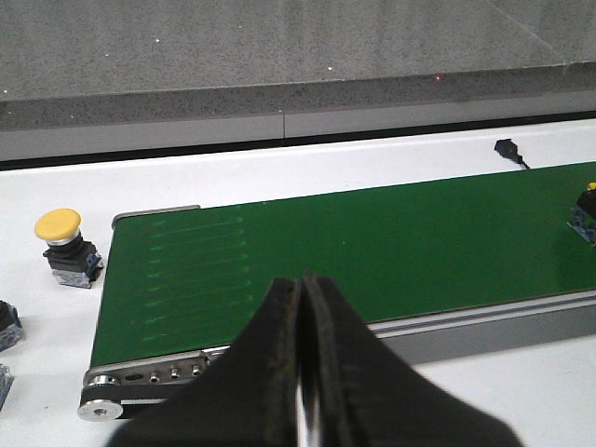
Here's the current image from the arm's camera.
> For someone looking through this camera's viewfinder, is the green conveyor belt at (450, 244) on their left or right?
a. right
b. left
a. right
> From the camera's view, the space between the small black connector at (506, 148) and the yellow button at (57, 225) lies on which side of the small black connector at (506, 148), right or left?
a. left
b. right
a. left
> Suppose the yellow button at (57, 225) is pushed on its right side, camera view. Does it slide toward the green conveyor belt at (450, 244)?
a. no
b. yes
a. no
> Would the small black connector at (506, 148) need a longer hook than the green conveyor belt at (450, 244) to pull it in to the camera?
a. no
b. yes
b. yes
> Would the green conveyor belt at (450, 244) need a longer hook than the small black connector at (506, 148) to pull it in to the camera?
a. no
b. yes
a. no
